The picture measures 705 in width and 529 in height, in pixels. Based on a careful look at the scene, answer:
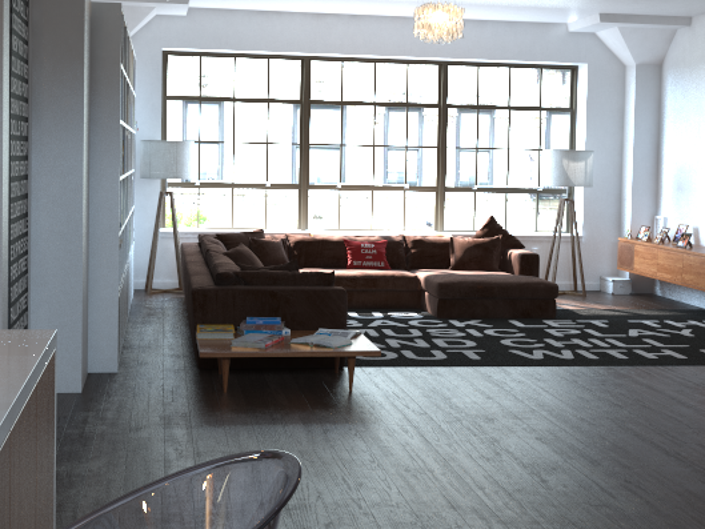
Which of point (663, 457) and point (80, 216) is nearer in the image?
point (663, 457)

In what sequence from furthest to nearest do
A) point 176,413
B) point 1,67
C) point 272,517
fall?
point 176,413 > point 1,67 > point 272,517

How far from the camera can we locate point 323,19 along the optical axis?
12.6 metres

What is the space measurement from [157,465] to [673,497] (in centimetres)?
233

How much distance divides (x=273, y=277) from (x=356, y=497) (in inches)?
129

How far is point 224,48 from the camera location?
41.0 feet

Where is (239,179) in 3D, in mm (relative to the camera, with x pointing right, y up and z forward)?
(-1247, 941, 13000)

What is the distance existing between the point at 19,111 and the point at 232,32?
6.45 m

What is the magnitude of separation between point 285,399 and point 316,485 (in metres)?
1.86

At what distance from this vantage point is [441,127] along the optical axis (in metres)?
13.3

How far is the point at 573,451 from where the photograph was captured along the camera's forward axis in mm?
5963

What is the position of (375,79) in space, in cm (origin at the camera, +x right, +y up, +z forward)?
(25, 207, 1316)

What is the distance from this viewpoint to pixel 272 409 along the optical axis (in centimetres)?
679

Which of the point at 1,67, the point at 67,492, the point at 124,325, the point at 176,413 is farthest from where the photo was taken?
the point at 124,325

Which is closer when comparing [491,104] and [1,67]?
[1,67]

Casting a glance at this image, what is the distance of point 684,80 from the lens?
1241 cm

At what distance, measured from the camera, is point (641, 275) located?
12.4 meters

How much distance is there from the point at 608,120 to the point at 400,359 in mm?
5842

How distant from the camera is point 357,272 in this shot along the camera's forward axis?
37.2ft

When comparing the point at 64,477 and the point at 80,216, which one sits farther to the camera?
the point at 80,216

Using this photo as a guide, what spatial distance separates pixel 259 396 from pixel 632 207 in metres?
7.12

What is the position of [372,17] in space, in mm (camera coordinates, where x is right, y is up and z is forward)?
(217, 2675, 12728)

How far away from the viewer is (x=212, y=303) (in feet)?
26.0
